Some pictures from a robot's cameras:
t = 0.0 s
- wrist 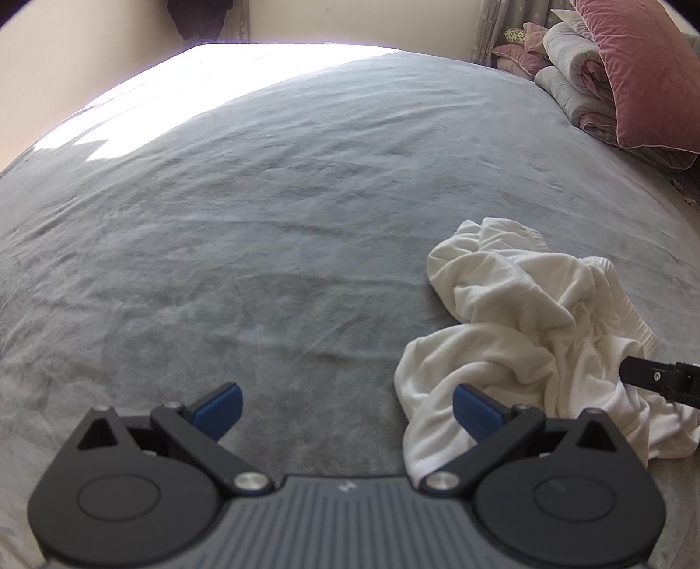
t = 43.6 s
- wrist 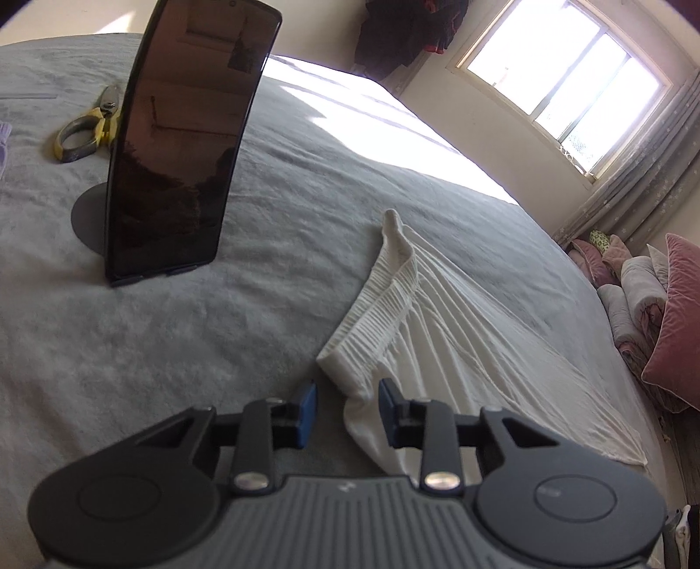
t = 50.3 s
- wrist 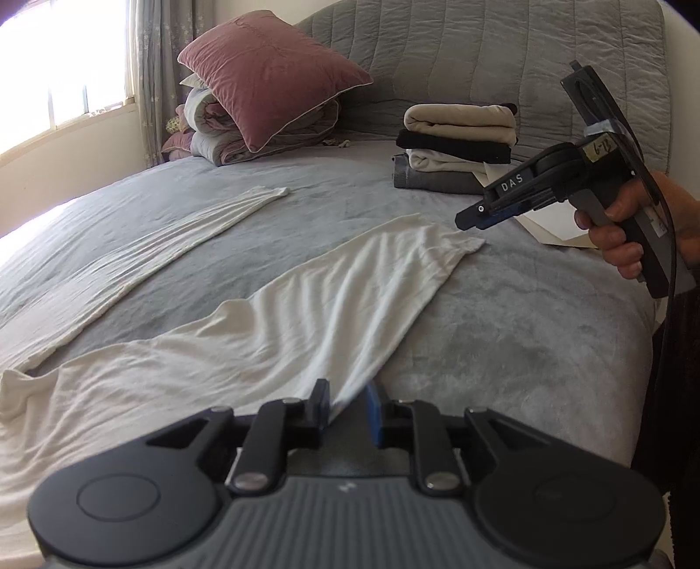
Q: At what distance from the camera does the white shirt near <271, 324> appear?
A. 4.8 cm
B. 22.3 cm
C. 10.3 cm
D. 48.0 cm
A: B
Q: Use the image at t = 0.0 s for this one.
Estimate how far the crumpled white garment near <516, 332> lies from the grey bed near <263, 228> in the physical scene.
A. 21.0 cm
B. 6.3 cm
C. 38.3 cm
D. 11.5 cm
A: A
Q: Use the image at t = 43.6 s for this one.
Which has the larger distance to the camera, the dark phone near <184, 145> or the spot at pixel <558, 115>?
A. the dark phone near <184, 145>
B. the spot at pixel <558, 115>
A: B
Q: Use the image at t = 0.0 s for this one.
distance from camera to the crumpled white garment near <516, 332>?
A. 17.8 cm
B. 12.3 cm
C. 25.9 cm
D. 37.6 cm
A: A
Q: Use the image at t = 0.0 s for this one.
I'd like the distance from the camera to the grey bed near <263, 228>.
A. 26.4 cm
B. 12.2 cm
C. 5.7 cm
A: A
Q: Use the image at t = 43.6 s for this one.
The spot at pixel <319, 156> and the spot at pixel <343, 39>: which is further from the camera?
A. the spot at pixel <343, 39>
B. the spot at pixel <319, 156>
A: A
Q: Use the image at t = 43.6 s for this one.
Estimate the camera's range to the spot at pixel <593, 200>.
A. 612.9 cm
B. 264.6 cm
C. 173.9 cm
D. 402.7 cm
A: C
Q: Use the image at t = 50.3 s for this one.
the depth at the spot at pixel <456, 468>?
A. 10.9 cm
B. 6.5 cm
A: B
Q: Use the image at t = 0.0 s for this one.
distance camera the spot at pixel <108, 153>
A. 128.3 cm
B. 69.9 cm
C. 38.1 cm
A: C
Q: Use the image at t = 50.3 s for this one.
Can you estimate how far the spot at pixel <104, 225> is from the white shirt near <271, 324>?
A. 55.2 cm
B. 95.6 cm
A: A
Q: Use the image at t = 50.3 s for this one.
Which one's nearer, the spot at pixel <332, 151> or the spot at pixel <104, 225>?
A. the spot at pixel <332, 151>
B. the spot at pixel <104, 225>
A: B
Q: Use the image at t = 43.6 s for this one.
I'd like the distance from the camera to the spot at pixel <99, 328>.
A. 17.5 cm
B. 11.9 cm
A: B
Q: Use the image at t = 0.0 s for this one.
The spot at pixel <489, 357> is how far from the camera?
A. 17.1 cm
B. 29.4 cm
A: A
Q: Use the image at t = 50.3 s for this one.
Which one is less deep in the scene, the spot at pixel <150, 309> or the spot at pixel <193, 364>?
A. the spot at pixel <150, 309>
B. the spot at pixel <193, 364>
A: B
